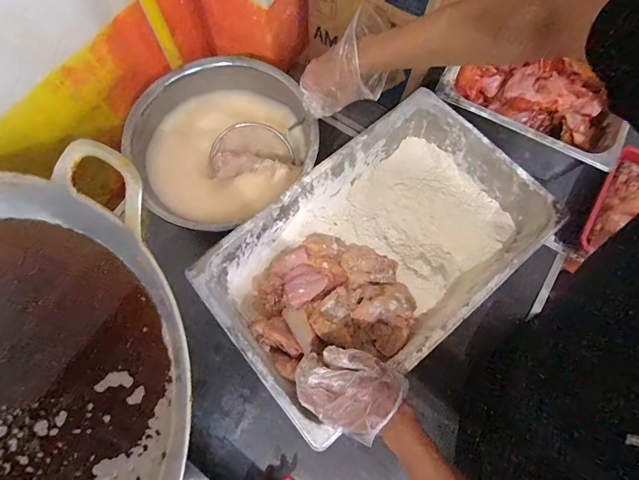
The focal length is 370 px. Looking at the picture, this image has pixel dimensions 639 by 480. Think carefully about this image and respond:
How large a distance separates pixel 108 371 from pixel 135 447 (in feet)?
0.288

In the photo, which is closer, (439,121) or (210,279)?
(210,279)

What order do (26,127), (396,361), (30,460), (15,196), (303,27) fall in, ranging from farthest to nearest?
(303,27) > (26,127) > (396,361) > (15,196) > (30,460)

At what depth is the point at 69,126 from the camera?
66.8 cm

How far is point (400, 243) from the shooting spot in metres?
0.694

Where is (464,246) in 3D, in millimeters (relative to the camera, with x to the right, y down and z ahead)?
(268, 13, 682)

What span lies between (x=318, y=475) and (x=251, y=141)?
23.97 inches

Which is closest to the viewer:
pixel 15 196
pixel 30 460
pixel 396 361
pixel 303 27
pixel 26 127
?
pixel 30 460

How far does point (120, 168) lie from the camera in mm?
398

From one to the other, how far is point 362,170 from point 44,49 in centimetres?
56.3

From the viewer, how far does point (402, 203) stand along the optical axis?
714 mm

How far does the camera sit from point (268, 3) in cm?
64.1

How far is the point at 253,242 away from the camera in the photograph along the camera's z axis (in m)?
0.623

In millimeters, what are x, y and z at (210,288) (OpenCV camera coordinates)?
(-167, 74, 564)

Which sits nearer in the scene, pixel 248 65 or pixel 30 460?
pixel 30 460

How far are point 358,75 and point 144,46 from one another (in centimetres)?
44.6

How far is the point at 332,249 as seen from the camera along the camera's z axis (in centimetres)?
65.5

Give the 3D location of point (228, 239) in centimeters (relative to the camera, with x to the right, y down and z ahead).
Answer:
(-14.3, -0.1, 58.0)

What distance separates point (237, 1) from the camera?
0.708 meters

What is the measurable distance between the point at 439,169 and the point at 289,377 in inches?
18.42

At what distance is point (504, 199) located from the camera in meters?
0.660

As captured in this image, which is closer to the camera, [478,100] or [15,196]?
[15,196]

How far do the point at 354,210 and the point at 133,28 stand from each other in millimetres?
523
